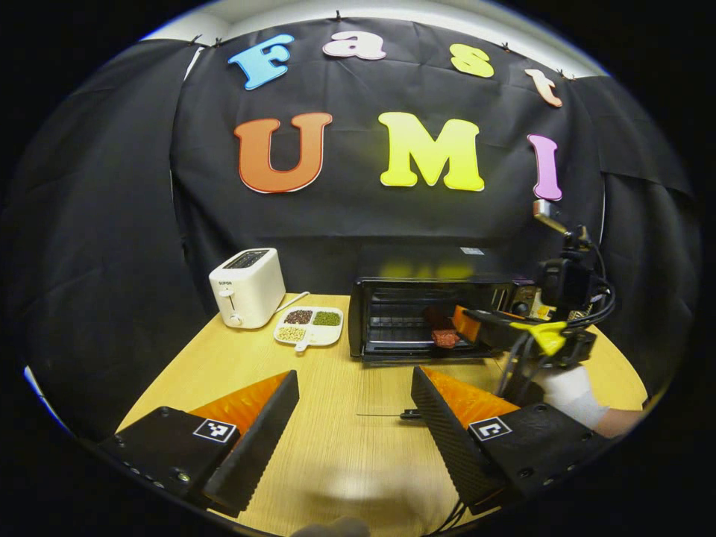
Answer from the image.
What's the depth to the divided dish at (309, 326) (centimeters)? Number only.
53.6
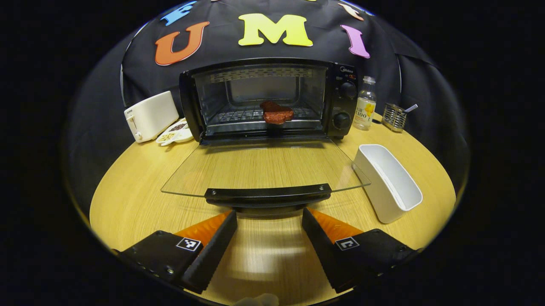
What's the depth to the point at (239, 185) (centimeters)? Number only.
19.9
